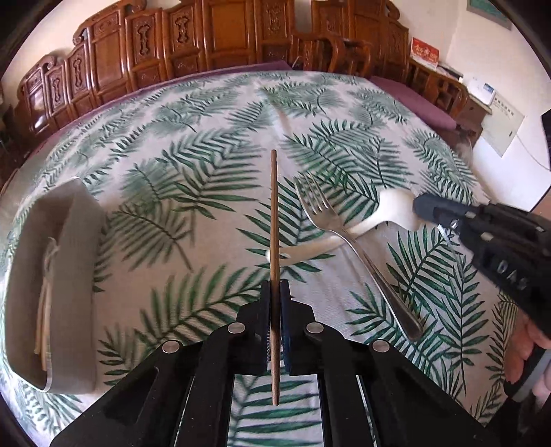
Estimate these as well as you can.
Depth estimate for the surface at (101, 202), please. (in millimetres)
=> About 194 mm
Depth estimate for the surface at (254, 191), please. (in millimetres)
=> About 202 mm
Depth estimate for the surface at (159, 340), please. (in millimetres)
=> About 125 mm
Depth estimate for the surface at (269, 123), please. (in millimetres)
=> About 275 mm
Depth estimate for the surface at (264, 274), please. (in millimetres)
=> About 158 mm
Depth estimate for the surface at (255, 276), please. (in millimetres)
=> About 157 mm
How far apart are the surface at (269, 123) and the surface at (305, 117) in real space, point to point in millimetres?
=> About 62 mm
